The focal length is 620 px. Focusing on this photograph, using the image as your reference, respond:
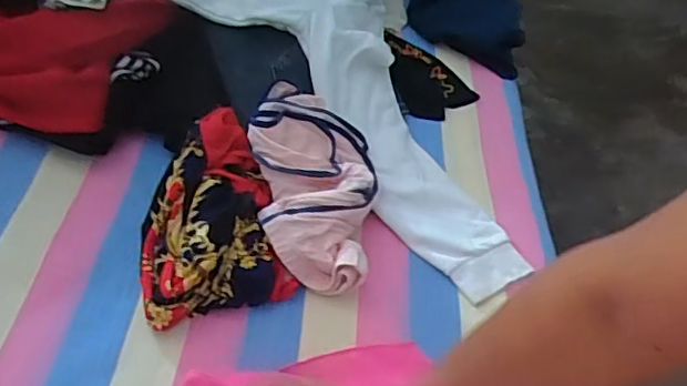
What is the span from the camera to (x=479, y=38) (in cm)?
100.0

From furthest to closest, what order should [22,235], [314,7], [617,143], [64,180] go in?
[617,143] > [314,7] > [64,180] > [22,235]

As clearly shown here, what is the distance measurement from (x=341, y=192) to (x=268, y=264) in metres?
0.106

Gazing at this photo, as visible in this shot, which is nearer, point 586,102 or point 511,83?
point 511,83

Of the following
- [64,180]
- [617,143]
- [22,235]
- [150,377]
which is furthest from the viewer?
[617,143]

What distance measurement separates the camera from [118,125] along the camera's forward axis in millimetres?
724

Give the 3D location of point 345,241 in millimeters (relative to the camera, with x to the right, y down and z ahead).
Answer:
(2, 50, 641)

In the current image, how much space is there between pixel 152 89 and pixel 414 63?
0.373m

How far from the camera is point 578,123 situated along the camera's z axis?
5.572 ft

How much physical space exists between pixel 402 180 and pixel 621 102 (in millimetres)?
1271

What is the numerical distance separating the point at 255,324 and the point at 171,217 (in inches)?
5.67

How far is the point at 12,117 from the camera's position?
2.317ft

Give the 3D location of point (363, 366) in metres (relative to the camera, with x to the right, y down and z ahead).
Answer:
(0.020, 0.166, 0.592)

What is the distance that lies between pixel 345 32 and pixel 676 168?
3.799ft

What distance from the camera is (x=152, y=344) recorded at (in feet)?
1.883

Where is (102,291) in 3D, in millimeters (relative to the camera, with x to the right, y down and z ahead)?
(-247, 101, 634)

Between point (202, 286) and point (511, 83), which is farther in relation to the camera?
point (511, 83)

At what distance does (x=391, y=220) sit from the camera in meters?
0.711

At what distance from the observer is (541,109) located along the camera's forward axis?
1700 mm

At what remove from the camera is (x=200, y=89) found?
0.775 meters

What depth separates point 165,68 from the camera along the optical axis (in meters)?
0.770

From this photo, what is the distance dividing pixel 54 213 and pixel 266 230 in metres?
0.231

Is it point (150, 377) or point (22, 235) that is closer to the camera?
point (150, 377)
